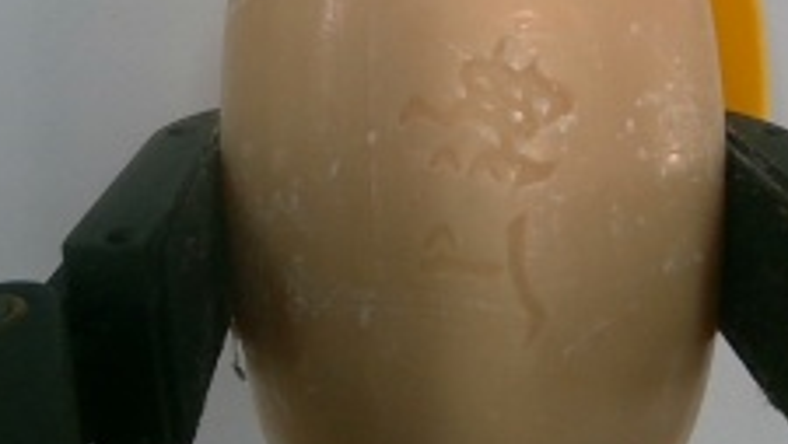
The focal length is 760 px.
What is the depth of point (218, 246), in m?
0.080
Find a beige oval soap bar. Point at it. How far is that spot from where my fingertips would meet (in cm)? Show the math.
Where the fingertips would meet: at (465, 169), depth ≈ 11.2 cm
Beige oval soap bar: at (474, 138), depth ≈ 6.8 cm
Ahead = object depth - fingertip depth = 6.8 - 11.2 = -4.4 cm
Right of the fingertips ≈ -0.3 cm
Down from the fingertips ≈ -0.5 cm
Total distance = sqrt(ahead^2 + right^2 + down^2) = sqrt((-4.4)^2 + (-0.3)^2 + (-0.5)^2) = 4.4 cm
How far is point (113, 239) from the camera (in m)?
0.065
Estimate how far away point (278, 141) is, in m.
0.072
